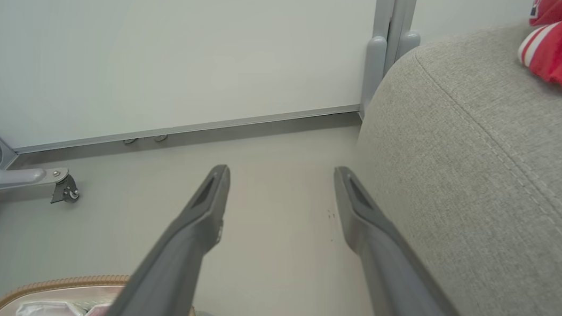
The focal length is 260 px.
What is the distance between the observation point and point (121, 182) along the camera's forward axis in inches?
25.50

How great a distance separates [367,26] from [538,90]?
0.40 meters

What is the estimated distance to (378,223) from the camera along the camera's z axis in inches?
3.15

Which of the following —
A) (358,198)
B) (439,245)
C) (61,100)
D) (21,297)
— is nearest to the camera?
(358,198)

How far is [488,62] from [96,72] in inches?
26.23

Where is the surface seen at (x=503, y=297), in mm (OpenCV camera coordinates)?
(126, 79, 149)

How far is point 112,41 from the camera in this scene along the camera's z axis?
1.645ft

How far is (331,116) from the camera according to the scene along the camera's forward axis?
731 mm

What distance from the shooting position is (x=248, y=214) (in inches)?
21.39

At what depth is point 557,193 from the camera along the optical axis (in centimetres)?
14.4

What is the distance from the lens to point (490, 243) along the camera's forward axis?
0.16 metres

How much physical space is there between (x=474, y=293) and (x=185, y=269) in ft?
0.60

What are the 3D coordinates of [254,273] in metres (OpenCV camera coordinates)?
(-0.046, 0.201, 0.458)

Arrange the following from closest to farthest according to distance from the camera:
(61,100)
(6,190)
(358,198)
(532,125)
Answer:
(358,198)
(532,125)
(61,100)
(6,190)

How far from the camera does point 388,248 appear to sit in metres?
0.07

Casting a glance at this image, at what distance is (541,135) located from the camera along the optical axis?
0.16 metres

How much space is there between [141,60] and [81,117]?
9.46 inches

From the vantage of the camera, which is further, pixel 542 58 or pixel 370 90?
pixel 370 90

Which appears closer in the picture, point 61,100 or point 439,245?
point 439,245

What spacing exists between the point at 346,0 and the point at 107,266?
0.68 m

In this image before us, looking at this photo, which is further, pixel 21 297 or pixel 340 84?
pixel 340 84

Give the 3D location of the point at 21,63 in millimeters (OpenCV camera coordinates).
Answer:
(-552, -201, 512)

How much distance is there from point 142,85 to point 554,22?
64.4cm
